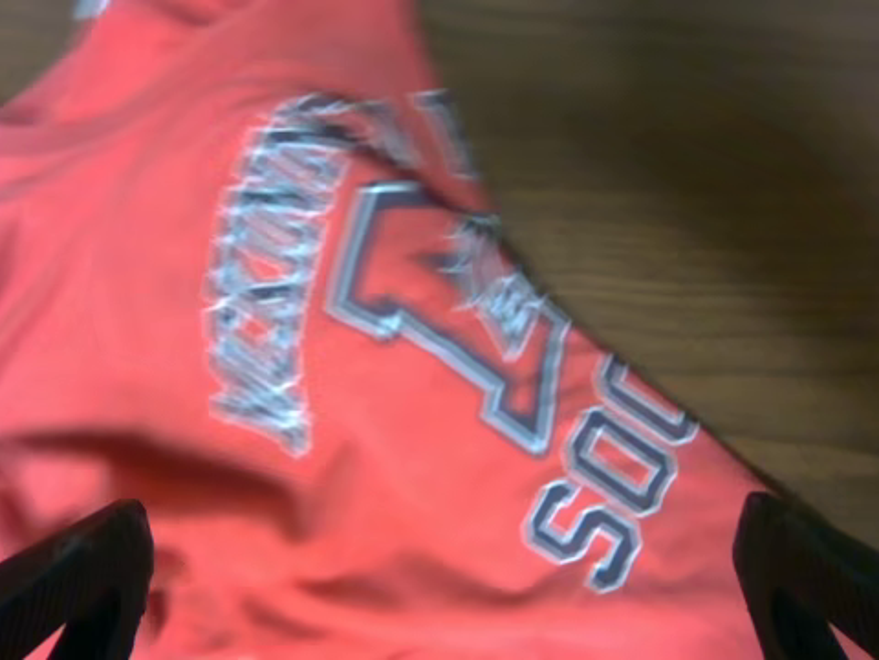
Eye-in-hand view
How much does the wrist need to advance for the fingertips to be even with the T-shirt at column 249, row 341? Tell me briefly.
Answer:
158 millimeters ahead.
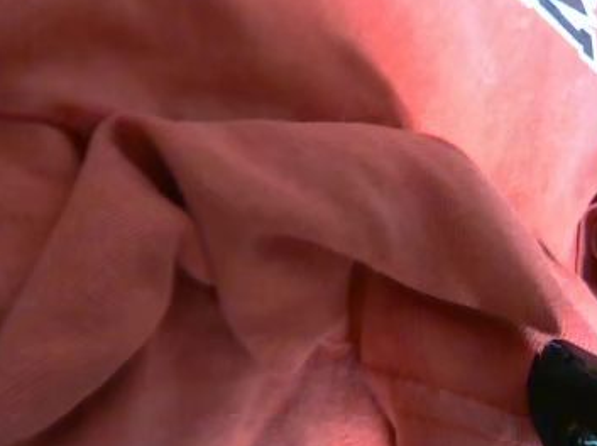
How much does the wrist need to advance for the fingertips to be even with the fabric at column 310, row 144? Tell me briefly.
Answer:
24 millimeters ahead.
